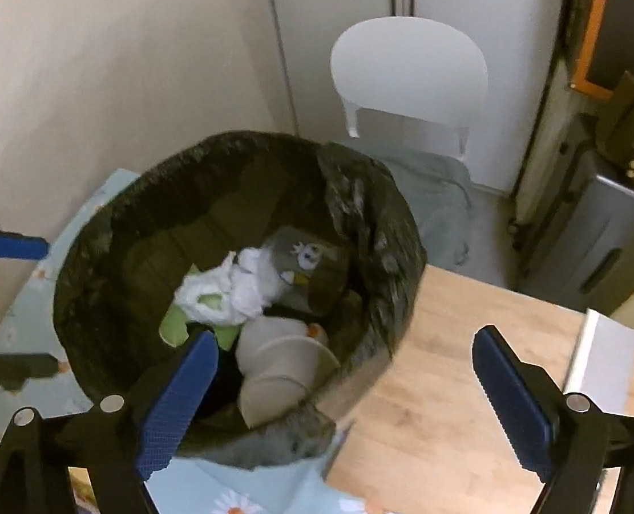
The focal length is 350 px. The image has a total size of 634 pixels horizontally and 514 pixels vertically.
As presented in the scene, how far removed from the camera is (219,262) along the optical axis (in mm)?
370

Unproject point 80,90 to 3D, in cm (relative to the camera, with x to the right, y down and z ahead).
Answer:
(-45.4, -30.1, 49.5)

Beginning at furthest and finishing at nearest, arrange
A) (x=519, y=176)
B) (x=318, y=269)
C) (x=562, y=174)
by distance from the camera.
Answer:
(x=519, y=176) > (x=562, y=174) > (x=318, y=269)

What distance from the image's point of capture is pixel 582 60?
0.55 meters

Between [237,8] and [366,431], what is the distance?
1185mm

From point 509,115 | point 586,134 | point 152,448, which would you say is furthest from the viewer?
point 509,115

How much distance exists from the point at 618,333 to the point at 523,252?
0.87 m

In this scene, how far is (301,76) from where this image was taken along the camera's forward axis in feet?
4.32

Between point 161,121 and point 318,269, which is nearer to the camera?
point 318,269

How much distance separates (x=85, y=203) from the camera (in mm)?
565

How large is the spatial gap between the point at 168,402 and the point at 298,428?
91 millimetres

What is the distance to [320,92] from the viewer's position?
4.414 ft

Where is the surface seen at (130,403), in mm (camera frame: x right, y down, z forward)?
(-48, 38, 75)

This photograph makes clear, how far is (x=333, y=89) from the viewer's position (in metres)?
1.30

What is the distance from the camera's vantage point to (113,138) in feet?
1.99

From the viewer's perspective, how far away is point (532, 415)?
0.07m

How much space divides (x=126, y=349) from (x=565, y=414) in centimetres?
30.6

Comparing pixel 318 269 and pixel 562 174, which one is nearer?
pixel 318 269

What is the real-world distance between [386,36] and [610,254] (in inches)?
31.59

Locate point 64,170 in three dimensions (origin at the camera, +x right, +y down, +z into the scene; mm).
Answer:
(-485, -155, 527)

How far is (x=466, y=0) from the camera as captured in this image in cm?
77.9

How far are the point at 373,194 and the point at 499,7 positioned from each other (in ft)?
3.33

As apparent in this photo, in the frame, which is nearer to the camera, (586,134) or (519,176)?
(586,134)
